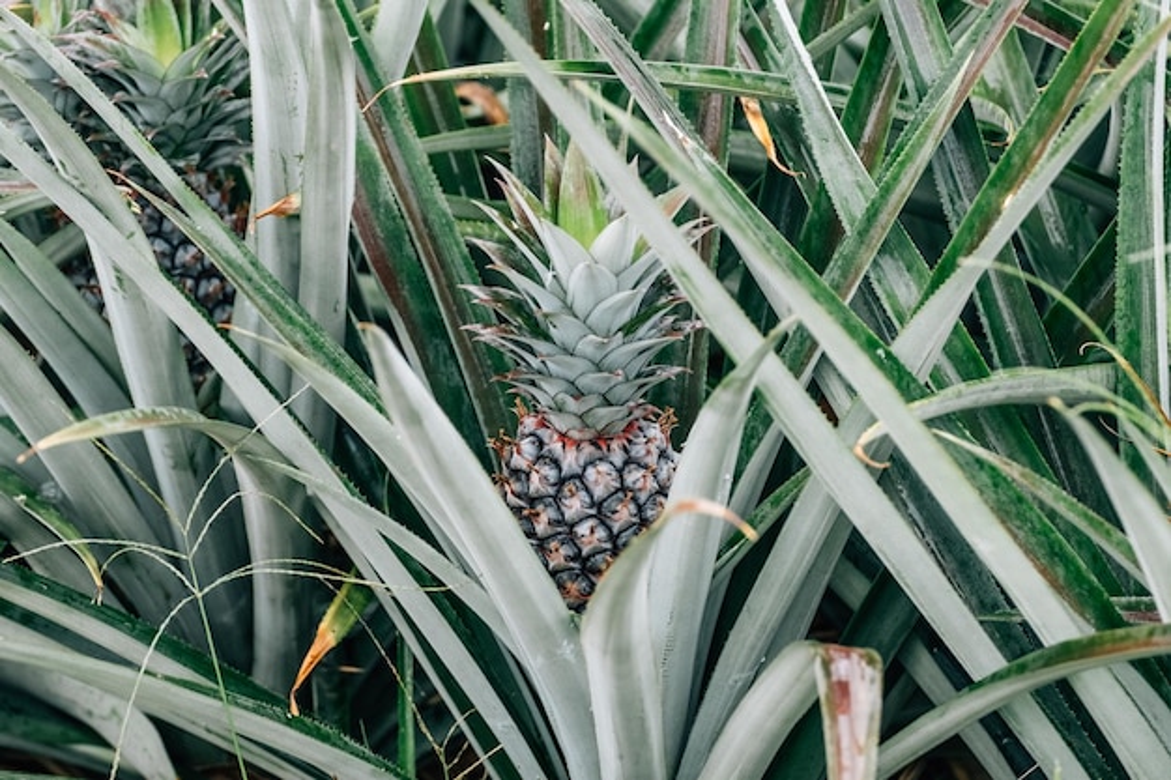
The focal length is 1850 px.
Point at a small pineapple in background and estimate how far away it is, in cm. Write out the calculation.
Location: (580, 369)
Edges: (569, 148), (584, 605)
Span in pixels = √((584 - 569)² + (605 - 148)²) = 457 px
True span ≈ 25.0 cm
Distance = focal length · true span / span in pixels = 1850 · 25.0 / 457 = 101.2 cm
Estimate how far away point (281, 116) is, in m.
1.099
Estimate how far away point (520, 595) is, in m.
0.888
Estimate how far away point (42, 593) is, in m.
1.035
